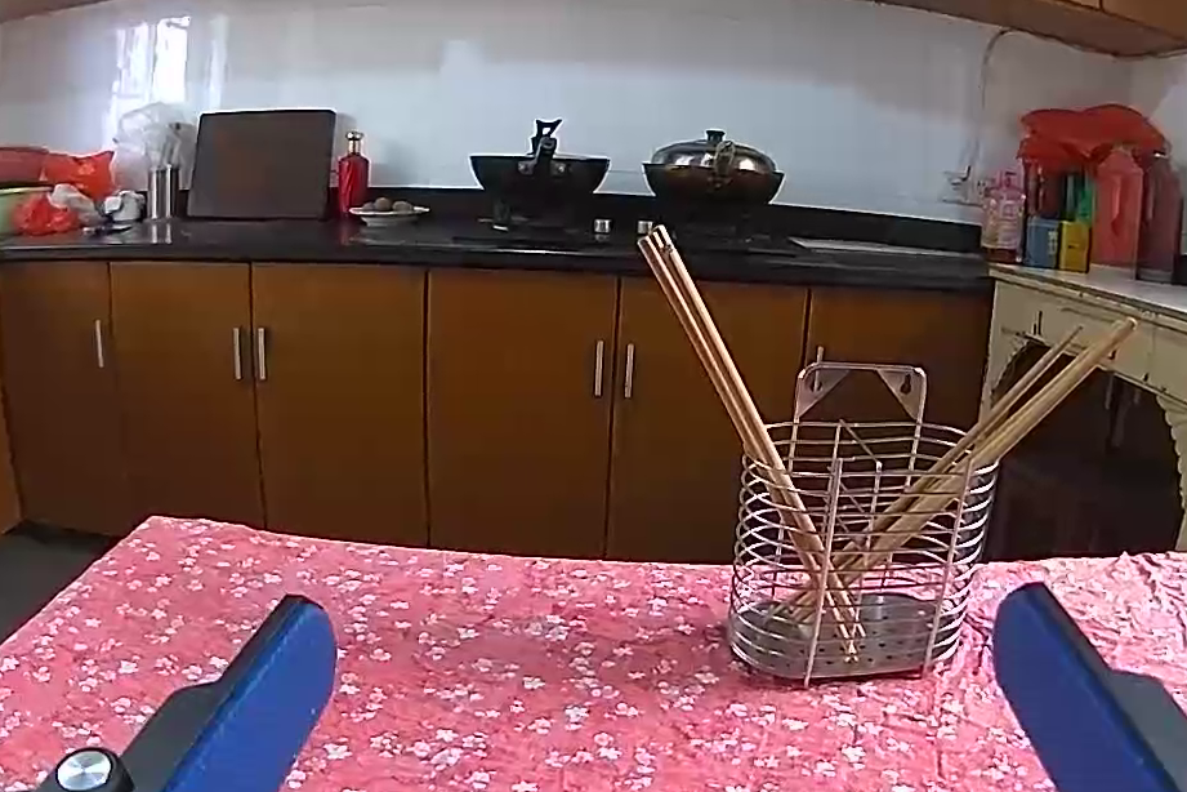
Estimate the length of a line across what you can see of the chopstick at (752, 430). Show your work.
True size ≈ 24.6 cm
Edge pixels: (650, 233), (855, 629)
Size in the image = √((855 - 650)² + (629 - 233)²) = 446 px
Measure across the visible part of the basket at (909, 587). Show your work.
True size ≈ 18.4 cm
Edge pixels: (847, 678), (881, 365)
Size in the image = √((881 - 847)² + (678 - 365)²) = 315 px
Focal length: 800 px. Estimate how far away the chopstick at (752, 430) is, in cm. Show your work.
Depth = focal length × true size / size in the image = 800 × 24.6 / 446 = 44.1 cm
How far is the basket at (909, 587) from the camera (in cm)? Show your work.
Depth = focal length × true size / size in the image = 800 × 18.4 / 315 = 46.7 cm
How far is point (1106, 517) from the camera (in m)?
1.206
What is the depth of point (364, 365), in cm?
148.8
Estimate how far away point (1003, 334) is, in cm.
148.9
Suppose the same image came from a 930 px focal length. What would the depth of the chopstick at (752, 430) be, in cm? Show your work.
Depth = focal length × true size / size in the image = 930 × 24.6 / 446 = 51.3 cm
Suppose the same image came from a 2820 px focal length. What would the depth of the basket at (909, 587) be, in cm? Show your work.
Depth = focal length × true size / size in the image = 2820 × 18.4 / 315 = 164.7 cm
